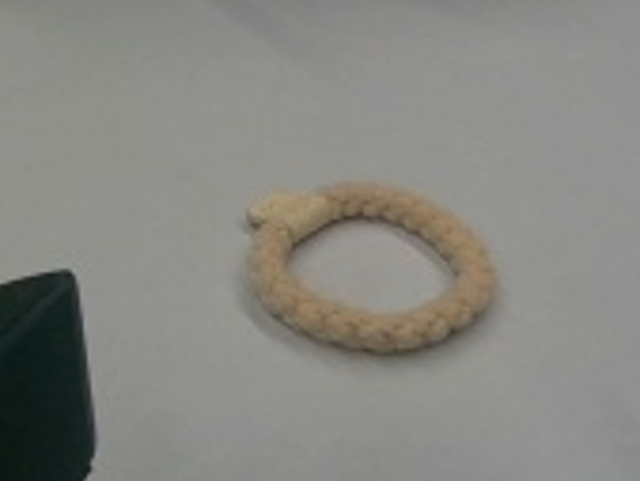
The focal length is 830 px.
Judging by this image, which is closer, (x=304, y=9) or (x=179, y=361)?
(x=179, y=361)

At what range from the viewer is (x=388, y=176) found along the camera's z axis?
22.3 cm

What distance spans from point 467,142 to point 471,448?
111 millimetres

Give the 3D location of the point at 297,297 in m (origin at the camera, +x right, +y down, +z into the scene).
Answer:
(-0.004, 0.012, 0.176)

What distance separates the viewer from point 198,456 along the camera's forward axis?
150 millimetres

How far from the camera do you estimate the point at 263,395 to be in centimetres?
16.1

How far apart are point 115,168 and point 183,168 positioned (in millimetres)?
17

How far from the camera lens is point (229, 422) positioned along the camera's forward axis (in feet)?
0.512

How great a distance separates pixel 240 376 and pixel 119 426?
0.024 metres

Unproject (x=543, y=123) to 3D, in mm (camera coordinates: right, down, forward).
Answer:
(70, -37, 251)

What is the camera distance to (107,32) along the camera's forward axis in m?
0.281

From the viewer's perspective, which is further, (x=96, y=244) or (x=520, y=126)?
(x=520, y=126)

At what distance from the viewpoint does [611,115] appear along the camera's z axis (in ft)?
0.846

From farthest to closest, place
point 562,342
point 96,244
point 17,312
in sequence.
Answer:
point 96,244 > point 562,342 > point 17,312

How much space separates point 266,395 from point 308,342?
0.017m

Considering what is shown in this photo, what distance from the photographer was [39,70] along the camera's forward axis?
0.259 m

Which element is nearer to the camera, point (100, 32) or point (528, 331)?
point (528, 331)

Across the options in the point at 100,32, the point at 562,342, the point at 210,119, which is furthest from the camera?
the point at 100,32

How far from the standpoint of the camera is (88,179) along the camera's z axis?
215mm

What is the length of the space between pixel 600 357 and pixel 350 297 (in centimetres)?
5.6

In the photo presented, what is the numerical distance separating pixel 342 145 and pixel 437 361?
0.084 meters

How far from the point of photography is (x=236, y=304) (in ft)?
0.595

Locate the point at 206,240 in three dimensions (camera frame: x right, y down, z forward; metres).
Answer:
(-0.026, 0.000, 0.198)
